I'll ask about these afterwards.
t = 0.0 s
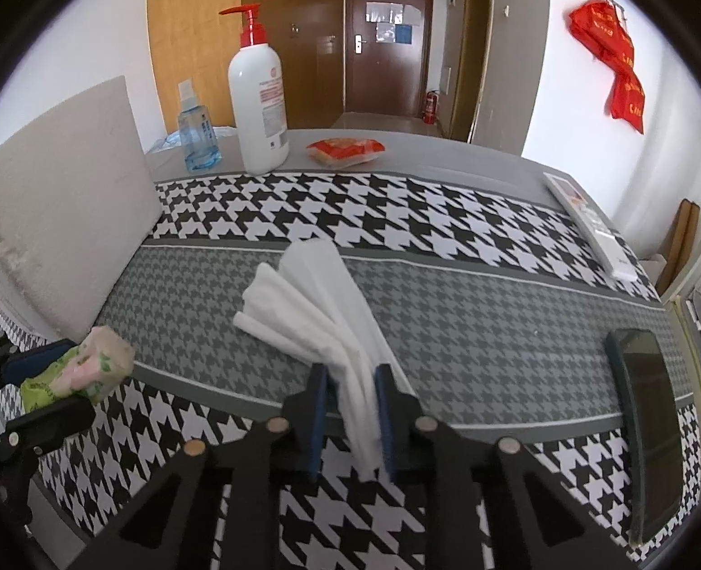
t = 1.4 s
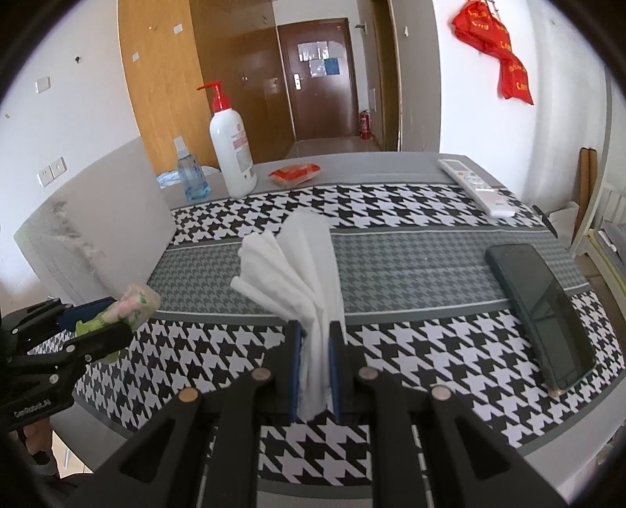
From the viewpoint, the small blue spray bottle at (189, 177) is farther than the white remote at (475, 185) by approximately 3.8 inches.
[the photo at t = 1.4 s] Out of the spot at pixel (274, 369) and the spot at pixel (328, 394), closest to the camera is the spot at pixel (274, 369).
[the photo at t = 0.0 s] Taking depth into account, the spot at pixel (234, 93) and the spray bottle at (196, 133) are 4.0 inches apart.
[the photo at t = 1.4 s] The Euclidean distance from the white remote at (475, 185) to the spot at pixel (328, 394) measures 13.4 inches.
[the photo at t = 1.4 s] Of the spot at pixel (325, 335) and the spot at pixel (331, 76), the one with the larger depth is the spot at pixel (331, 76).
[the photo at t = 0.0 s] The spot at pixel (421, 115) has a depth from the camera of 120.9 inches.
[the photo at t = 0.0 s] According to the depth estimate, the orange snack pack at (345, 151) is 10.3 inches from the camera.
